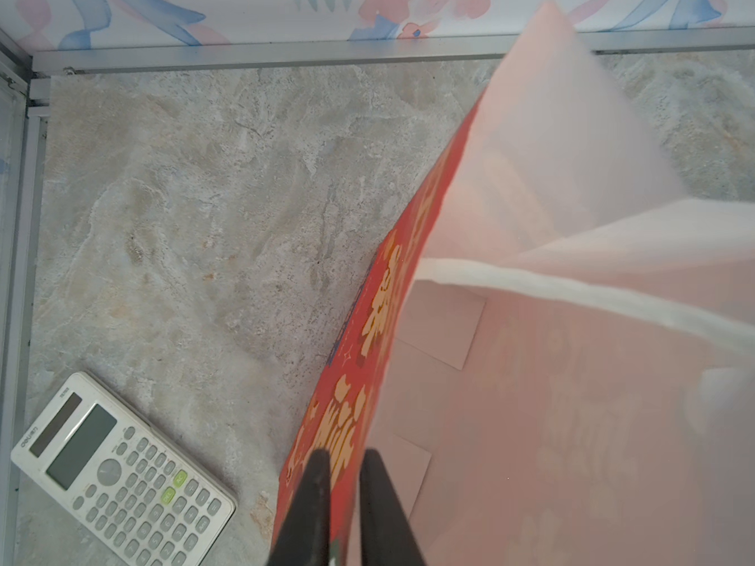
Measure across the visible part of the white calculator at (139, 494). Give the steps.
Physical span ≈ 16.7 cm
Edges: (41, 413), (207, 551)
Span in pixels = sqrt((207 - 41)^2 + (551 - 413)^2) = 216 px
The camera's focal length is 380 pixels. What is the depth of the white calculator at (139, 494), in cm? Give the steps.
Distance from the camera = focal length * physical span / span in pixels = 380 * 16.7 / 216 = 29.4 cm
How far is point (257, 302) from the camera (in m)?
0.339
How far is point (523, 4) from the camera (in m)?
0.388
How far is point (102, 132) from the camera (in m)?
0.362
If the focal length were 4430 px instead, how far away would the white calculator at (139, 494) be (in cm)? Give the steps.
Distance from the camera = focal length * physical span / span in pixels = 4430 * 16.7 / 216 = 342.5 cm
